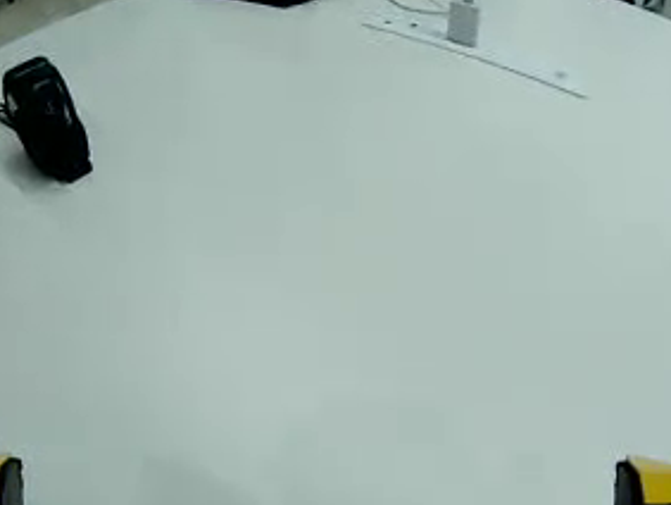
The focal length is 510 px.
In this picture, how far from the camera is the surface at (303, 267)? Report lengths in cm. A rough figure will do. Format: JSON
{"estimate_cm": 30}

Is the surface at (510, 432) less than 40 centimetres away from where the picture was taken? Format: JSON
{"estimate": true}

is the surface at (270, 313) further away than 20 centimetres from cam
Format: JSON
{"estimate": true}

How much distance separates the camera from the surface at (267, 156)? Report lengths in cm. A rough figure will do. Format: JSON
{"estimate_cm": 38}

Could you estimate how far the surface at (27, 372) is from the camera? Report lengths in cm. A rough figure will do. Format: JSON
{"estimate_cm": 24}

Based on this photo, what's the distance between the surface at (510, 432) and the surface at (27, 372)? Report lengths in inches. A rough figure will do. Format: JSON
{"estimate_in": 10}

